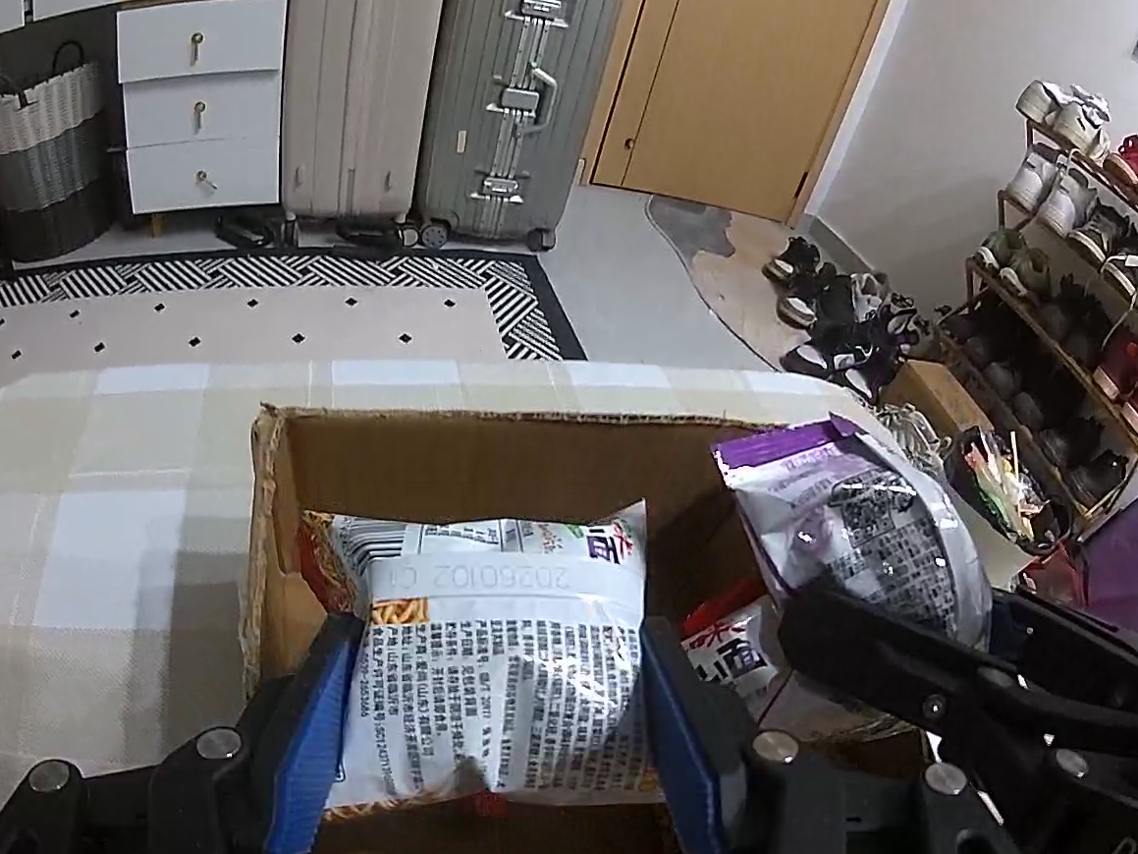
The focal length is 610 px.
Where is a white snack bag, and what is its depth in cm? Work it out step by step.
Position in the image: (496, 673)
Endpoints: (358, 661), (639, 651)
Apparent size = √((639 − 358)² + (661 − 651)²) = 281 px
Actual size ≈ 5.4 cm
Depth = focal length × actual size / apparent size = 610 × 5.4 / 281 = 11.7 cm
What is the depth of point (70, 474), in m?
0.297
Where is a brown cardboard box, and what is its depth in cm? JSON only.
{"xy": [927, 385], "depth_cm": 137.3}
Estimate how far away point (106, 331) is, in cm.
119.1
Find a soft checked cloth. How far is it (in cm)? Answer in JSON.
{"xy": [71, 553], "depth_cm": 26.7}
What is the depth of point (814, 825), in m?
0.059
